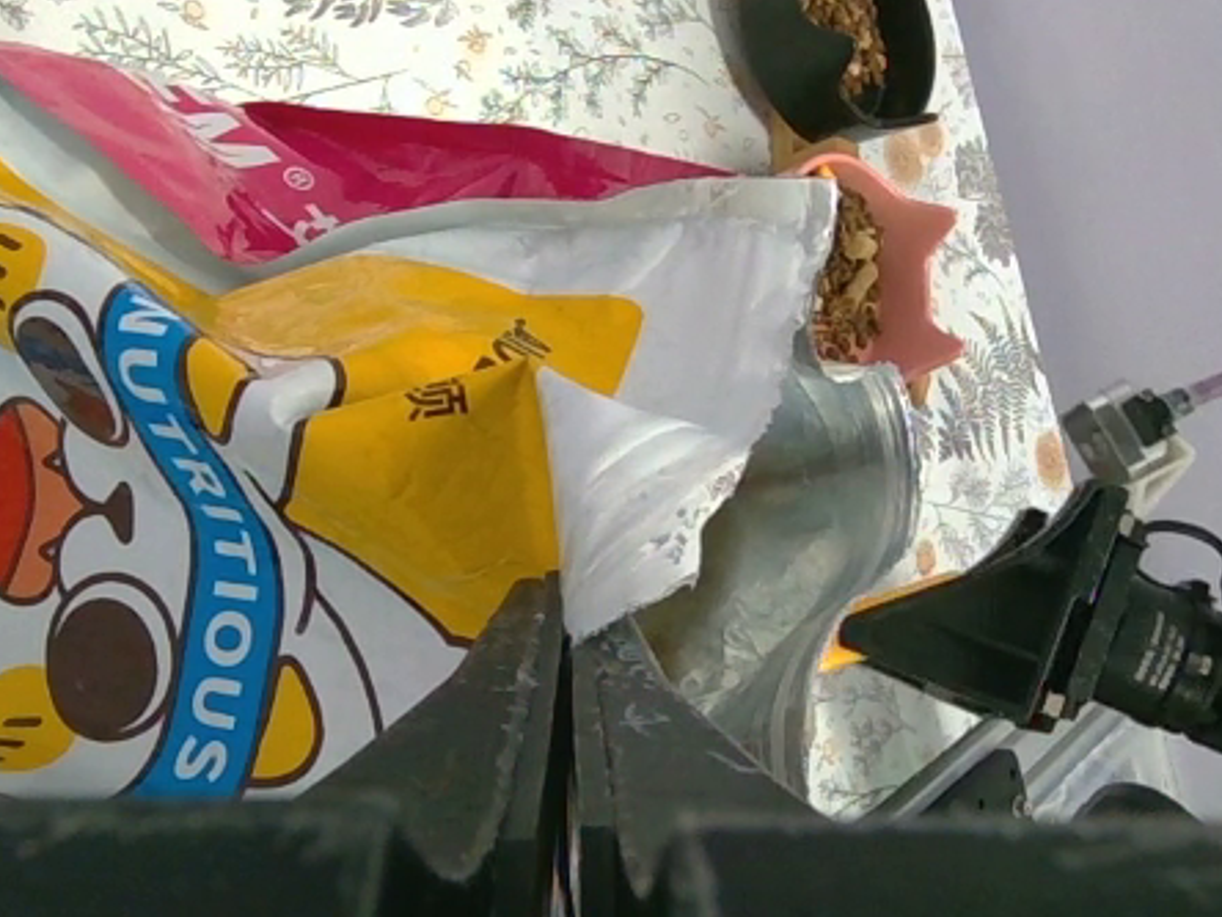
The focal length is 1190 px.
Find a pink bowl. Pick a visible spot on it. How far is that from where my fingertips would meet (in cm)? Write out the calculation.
Where the fingertips would meet: at (563, 605), depth ≈ 14.9 cm
Pink bowl: at (928, 221), depth ≈ 63.3 cm
Ahead = object depth − fingertip depth = 63.3 − 14.9 = 48.4 cm
Right of the fingertips ≈ 18.9 cm
Down from the fingertips ≈ -14.4 cm
Total distance = √(ahead² + right² + down²) = √(48.4² + 18.9² + (-14.4)²) = 53.9 cm
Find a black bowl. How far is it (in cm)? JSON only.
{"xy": [796, 56], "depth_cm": 61.6}
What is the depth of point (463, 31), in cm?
52.2
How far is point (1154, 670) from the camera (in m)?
0.479
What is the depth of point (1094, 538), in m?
0.475
